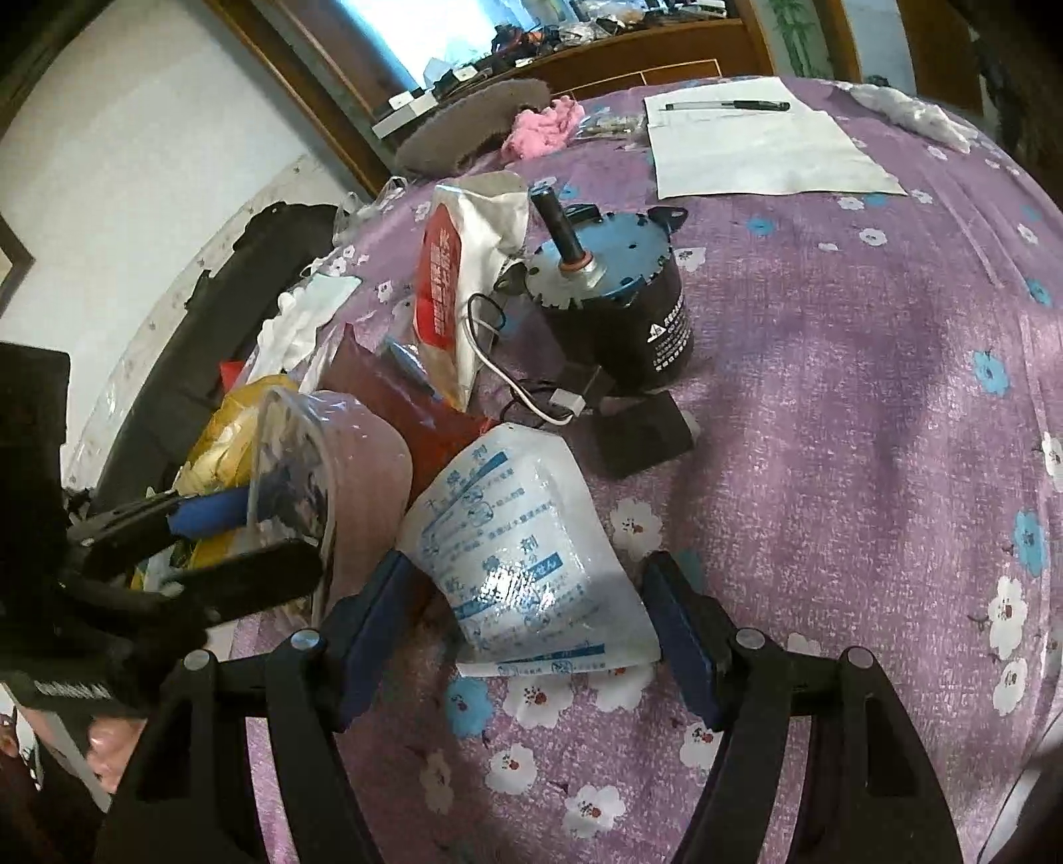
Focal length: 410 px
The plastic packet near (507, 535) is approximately 4.6 cm in width.
